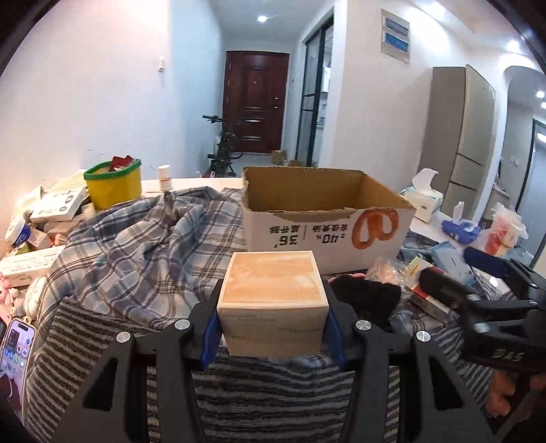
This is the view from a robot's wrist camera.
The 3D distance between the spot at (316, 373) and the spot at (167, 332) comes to 12.5 cm.
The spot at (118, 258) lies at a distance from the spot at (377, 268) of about 31.3 cm.
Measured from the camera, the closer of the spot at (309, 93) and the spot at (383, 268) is the spot at (383, 268).
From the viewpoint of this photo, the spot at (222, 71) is 283.9 cm away.
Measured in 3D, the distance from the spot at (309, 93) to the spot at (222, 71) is 175.7 cm.
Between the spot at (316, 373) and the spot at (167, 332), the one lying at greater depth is the spot at (316, 373).
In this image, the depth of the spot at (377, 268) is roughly 21.2 cm.
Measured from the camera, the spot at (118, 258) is 21.3 cm away.
